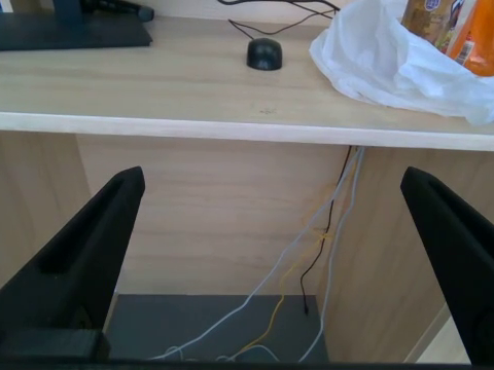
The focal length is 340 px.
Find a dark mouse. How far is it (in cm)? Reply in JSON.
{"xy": [263, 51], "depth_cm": 45.0}
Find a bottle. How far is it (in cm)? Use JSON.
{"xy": [479, 50], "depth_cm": 43.5}
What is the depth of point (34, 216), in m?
0.671
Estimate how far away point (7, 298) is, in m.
0.071
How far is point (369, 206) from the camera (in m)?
0.808
